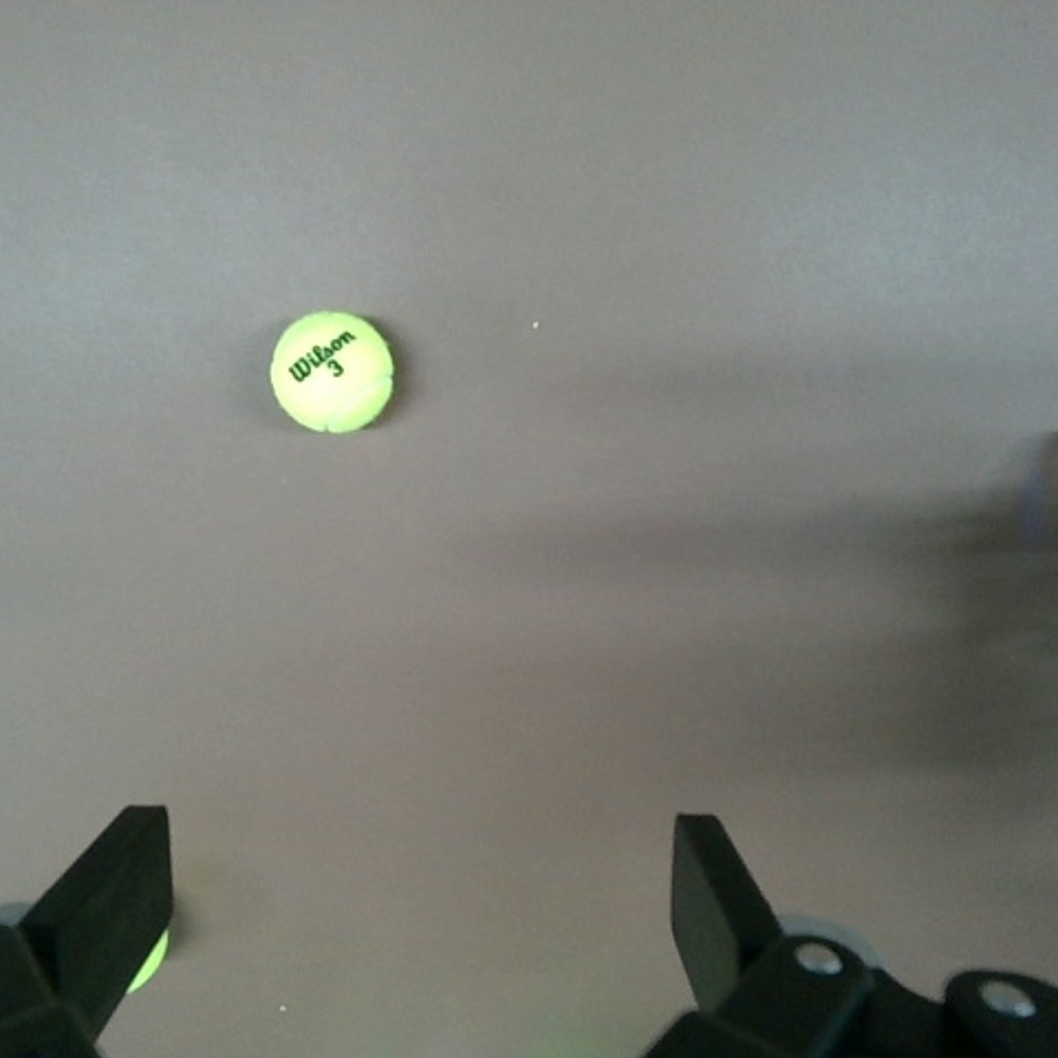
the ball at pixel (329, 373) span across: 67 mm.
